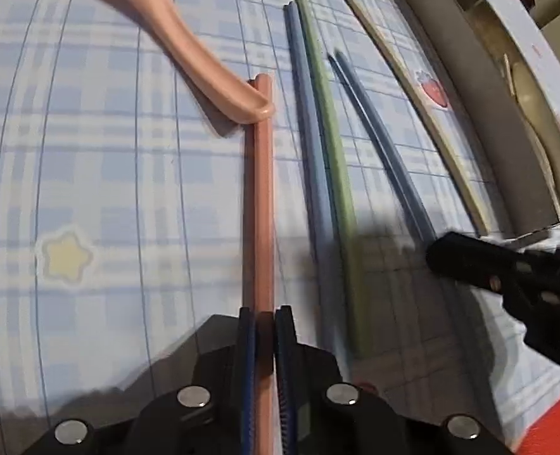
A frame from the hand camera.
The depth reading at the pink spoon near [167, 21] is 15 centimetres.
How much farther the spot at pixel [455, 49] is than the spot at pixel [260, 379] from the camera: 13 centimetres.
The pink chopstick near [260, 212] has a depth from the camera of 15 centimetres.
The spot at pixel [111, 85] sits 14 centimetres from the camera.
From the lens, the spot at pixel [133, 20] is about 15 centimetres away.
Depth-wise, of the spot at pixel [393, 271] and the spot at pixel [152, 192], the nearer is the spot at pixel [152, 192].
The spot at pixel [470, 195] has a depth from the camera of 21 centimetres.
